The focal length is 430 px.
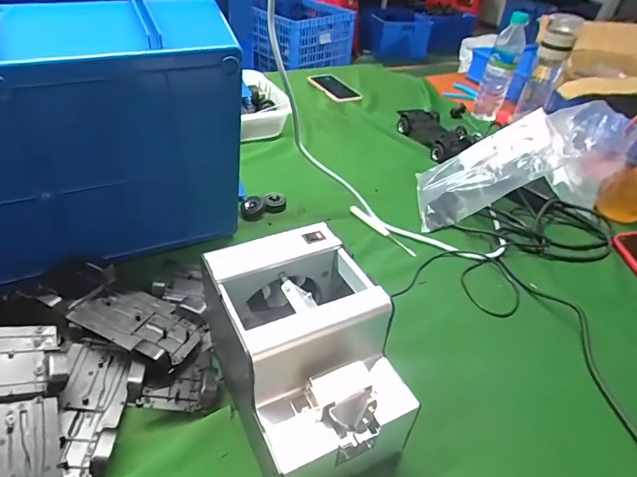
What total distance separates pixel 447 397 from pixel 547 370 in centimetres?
11.5

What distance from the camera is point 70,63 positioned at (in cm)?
36.1

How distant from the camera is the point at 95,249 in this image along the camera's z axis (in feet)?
1.639

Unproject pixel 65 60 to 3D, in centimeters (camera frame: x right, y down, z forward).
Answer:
(-21.4, -15.0, 35.8)

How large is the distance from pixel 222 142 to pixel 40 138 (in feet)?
0.574

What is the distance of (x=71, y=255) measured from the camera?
0.490 metres

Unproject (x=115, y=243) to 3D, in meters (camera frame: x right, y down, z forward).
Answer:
(-0.244, 0.006, 0.508)

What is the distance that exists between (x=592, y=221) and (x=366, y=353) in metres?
0.551

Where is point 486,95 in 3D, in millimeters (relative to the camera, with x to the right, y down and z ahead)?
(395, -336, 1011)

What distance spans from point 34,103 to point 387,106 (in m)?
0.846

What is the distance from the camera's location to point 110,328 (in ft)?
1.396

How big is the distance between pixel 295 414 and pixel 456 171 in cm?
50.7

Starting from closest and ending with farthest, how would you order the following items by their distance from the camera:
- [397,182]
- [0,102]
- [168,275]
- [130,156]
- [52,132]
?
[0,102], [52,132], [130,156], [168,275], [397,182]

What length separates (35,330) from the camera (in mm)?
390

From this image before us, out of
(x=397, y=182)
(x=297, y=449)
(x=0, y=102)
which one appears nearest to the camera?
(x=297, y=449)

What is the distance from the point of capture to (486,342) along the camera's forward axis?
0.513 m

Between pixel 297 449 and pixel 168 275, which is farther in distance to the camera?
pixel 168 275

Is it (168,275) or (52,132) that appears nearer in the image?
(52,132)

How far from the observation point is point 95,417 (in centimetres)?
38.5

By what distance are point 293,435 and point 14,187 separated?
34.9 centimetres

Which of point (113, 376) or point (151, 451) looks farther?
point (113, 376)

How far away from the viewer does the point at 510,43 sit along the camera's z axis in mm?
985

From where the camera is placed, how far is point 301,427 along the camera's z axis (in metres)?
0.324
